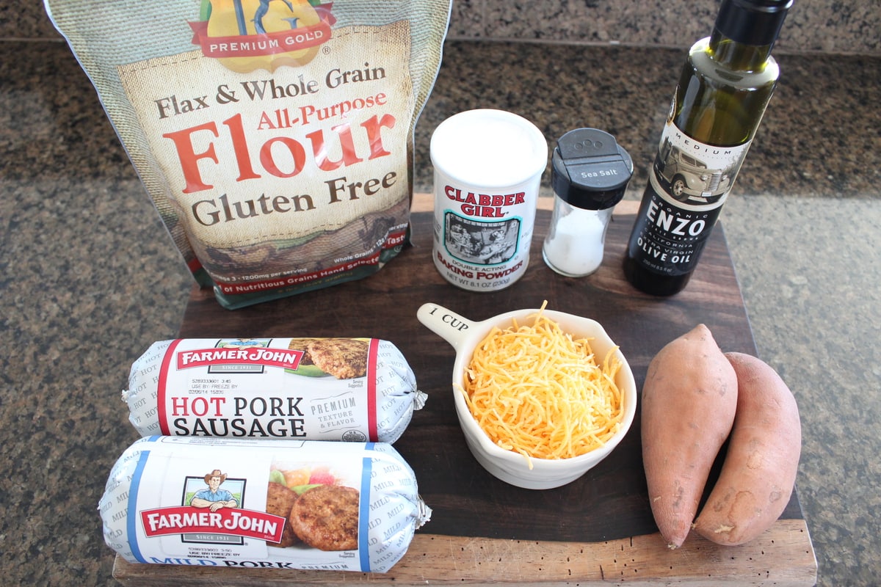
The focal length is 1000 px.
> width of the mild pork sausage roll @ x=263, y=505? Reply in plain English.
For the mild pork sausage roll @ x=263, y=505, the width is 6.1 cm.
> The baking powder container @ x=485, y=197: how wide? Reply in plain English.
The estimated width of the baking powder container @ x=485, y=197 is 6.0 cm.
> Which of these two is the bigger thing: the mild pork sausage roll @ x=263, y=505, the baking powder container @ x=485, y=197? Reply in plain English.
Of the mild pork sausage roll @ x=263, y=505 and the baking powder container @ x=485, y=197, the one you would call bigger is the mild pork sausage roll.
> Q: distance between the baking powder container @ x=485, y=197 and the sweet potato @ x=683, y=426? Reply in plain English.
Measured point to point, the baking powder container @ x=485, y=197 and the sweet potato @ x=683, y=426 are 16.7 cm apart.
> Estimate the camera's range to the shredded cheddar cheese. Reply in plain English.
From the viewpoint of this photo, the shredded cheddar cheese is 52.8 cm away.
